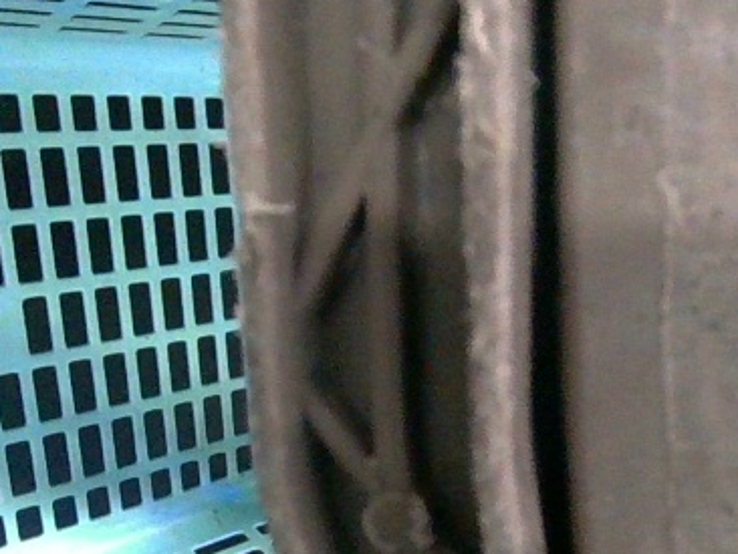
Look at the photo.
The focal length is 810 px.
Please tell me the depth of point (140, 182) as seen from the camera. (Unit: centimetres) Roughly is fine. 31
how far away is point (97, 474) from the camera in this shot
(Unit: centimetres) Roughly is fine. 31
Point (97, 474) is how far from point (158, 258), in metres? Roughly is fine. 0.09
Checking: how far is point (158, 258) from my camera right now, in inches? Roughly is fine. 13
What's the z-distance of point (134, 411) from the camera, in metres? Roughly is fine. 0.32
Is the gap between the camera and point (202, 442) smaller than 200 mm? nope
